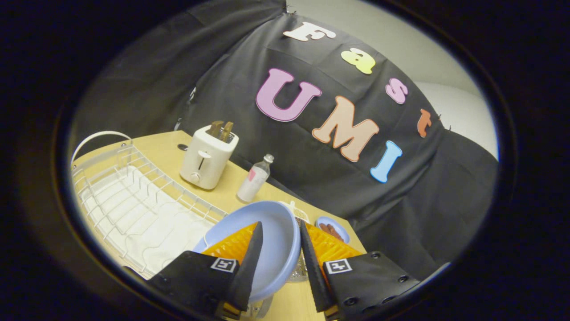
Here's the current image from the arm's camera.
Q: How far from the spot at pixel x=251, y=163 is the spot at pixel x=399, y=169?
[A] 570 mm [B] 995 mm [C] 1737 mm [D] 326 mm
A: [B]
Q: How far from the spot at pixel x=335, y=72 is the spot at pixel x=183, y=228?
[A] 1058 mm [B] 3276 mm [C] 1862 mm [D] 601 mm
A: [A]
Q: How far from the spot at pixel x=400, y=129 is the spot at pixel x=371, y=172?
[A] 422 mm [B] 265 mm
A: [A]
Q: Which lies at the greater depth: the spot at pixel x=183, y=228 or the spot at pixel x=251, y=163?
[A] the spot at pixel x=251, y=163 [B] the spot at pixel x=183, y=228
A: [A]
